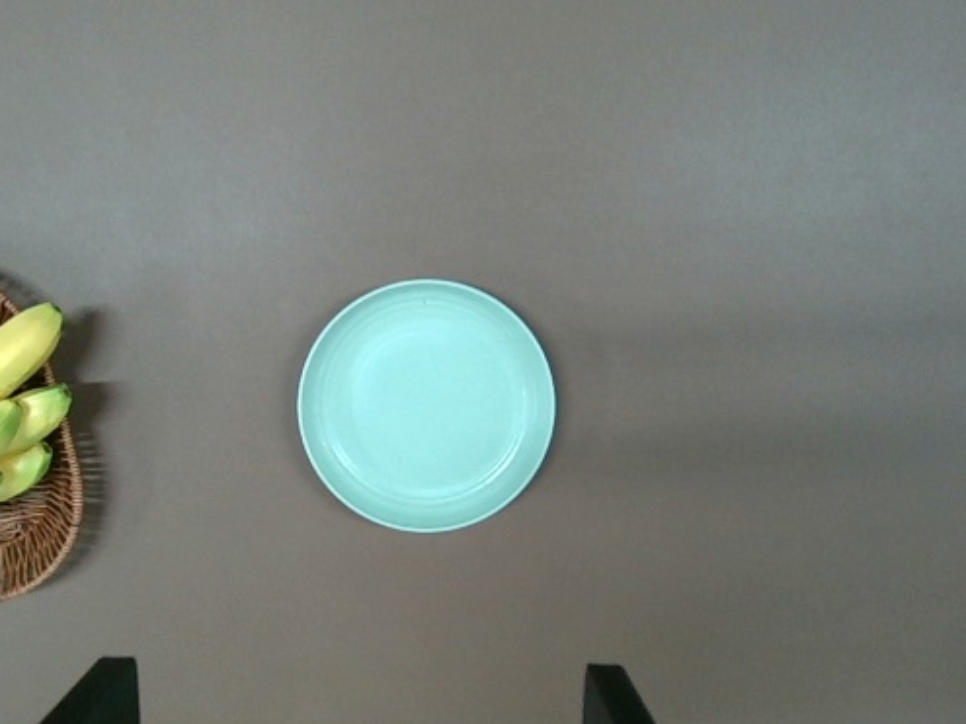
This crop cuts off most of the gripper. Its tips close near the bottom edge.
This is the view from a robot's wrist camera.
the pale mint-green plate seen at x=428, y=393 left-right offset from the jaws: right by 24 mm
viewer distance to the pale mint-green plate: 605 mm
